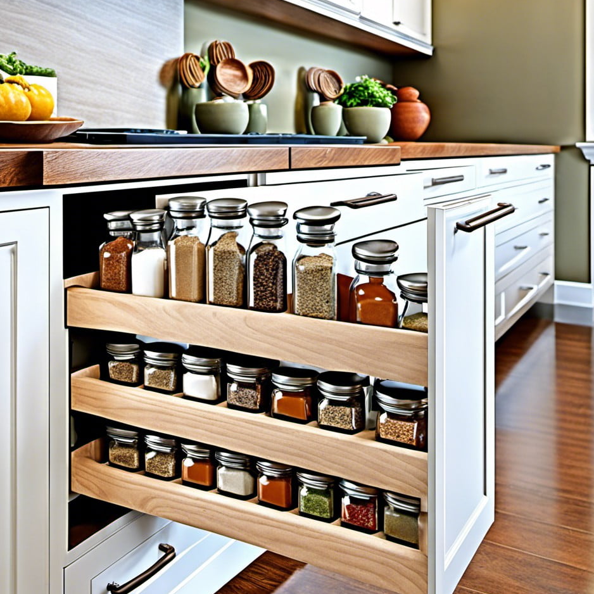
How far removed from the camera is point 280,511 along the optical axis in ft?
3.02

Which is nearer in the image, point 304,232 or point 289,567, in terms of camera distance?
point 304,232

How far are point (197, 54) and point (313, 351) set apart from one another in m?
2.04

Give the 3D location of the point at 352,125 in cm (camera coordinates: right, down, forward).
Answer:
(21, -66, 275)

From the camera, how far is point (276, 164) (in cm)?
149

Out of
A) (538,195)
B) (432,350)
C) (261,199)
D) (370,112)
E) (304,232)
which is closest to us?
(432,350)

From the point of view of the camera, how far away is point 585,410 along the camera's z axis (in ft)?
7.47

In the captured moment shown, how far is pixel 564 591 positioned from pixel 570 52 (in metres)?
3.21

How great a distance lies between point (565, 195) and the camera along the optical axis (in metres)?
3.92

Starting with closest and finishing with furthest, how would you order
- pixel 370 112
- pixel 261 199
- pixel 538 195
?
1. pixel 261 199
2. pixel 370 112
3. pixel 538 195

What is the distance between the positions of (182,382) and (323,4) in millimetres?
2240

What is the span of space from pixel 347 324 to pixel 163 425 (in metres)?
0.32

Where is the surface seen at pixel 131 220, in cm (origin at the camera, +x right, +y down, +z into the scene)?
(-24, -11, 105)

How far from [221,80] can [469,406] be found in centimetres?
196

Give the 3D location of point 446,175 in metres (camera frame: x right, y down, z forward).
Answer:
(0.51, -0.42, 2.47)

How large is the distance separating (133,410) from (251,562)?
608 millimetres

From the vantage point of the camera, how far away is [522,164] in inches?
130

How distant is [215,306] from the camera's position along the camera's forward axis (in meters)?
0.93

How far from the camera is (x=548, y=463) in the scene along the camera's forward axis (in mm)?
1897

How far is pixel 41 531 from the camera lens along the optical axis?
39.7 inches

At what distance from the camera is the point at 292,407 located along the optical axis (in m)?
0.92

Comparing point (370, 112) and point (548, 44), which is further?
point (548, 44)

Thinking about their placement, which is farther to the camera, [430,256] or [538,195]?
[538,195]
